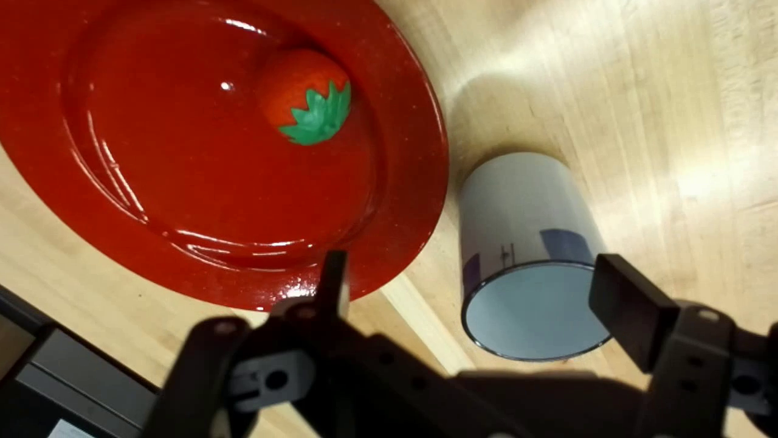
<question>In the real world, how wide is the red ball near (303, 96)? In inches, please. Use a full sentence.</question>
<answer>Width-wise, the red ball near (303, 96) comes in at 1.7 in.</answer>
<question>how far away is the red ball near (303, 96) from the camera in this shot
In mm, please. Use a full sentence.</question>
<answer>Relative to the camera, the red ball near (303, 96) sits at a depth of 204 mm.</answer>
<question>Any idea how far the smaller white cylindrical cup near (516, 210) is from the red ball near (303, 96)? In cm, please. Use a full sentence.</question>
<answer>The direct distance between the smaller white cylindrical cup near (516, 210) and the red ball near (303, 96) works out to 11.2 cm.</answer>
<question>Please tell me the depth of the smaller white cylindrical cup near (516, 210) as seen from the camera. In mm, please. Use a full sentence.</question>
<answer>In camera coordinates, the smaller white cylindrical cup near (516, 210) has a depth of 210 mm.</answer>
